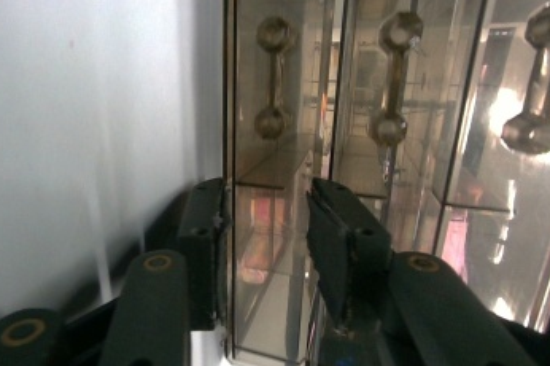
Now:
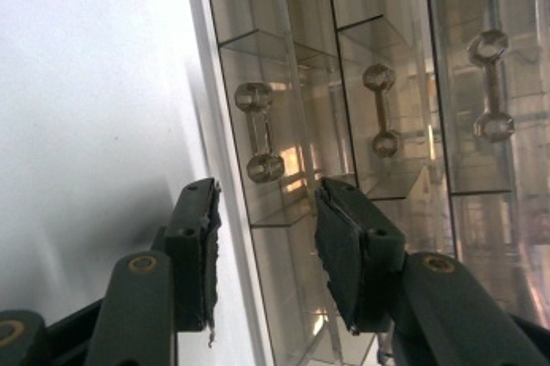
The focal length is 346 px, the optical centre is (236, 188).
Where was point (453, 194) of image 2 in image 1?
[447, 204]
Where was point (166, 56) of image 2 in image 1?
out of view
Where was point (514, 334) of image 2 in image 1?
on the gripper
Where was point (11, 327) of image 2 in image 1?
on the gripper
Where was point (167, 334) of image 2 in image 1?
on the gripper
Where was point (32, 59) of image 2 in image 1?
out of view
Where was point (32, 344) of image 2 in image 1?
on the gripper
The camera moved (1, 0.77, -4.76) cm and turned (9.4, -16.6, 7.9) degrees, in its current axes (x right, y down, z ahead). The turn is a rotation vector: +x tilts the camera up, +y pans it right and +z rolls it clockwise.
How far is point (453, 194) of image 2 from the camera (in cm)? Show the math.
In image 1: (447, 204)
Lens distortion: small
Corrected for the turn = (447, 204) rotated by (-9.4, 16.6, -7.9) degrees = (630, 228)
Shift in x = 630 − 453 = 177 px
Pixels from centre = 630 − 236 = 394 px
Depth = (focal length × move right − pixels from centre × move ahead) / shift = (346 × 1 − 394 × (-4.76)) / 177 = (346 − (-1875.44)) / 177 = 2221.44 / 177 = 12.6 cm
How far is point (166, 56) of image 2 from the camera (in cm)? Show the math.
In image 1: out of view, so can't triangulate
Depth ≈ 11.5 cm
